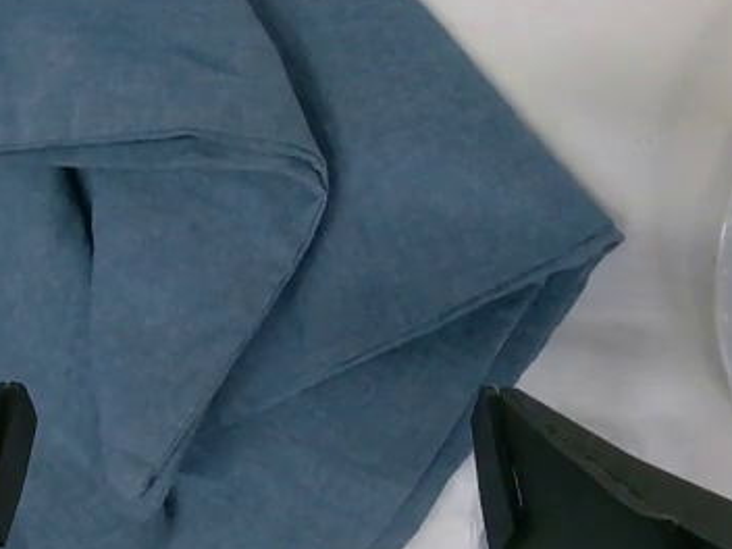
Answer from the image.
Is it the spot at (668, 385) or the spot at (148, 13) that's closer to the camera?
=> spot at (148, 13)
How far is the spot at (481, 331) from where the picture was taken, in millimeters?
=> 294
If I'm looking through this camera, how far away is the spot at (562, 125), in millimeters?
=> 289
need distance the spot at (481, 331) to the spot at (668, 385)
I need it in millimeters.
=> 71
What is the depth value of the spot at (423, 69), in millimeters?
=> 282
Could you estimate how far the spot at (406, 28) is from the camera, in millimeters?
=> 280
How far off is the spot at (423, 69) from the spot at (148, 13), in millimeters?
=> 93
